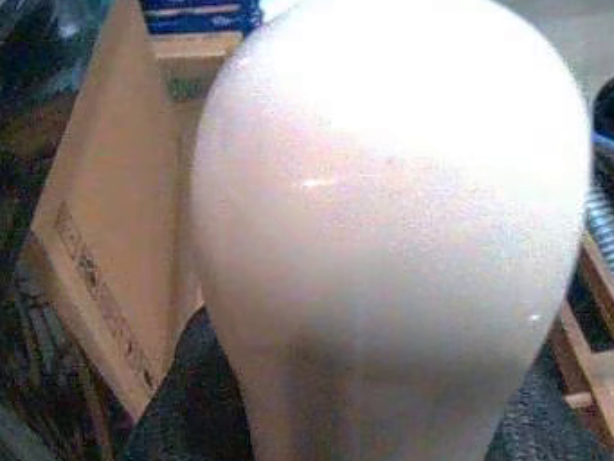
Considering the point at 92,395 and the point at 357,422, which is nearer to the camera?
the point at 357,422

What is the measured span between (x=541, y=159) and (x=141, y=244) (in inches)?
18.14

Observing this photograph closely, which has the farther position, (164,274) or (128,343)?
(164,274)

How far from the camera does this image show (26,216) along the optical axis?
0.30 metres

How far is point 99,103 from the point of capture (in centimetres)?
50.0

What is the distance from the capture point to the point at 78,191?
413mm

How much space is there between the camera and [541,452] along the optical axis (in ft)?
0.21

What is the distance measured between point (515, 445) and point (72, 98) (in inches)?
14.47

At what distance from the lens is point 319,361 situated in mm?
56

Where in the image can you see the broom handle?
(391, 220)

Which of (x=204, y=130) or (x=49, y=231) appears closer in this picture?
(x=204, y=130)

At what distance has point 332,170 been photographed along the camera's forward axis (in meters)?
0.06

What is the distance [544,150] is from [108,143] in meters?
0.46

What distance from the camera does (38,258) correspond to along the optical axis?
0.34 meters

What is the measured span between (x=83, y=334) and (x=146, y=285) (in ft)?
0.38

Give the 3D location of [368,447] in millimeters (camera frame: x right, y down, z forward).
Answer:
(5, 17, 57)

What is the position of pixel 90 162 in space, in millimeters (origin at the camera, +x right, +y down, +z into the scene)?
(-133, -41, 448)

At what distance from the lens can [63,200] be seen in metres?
0.39
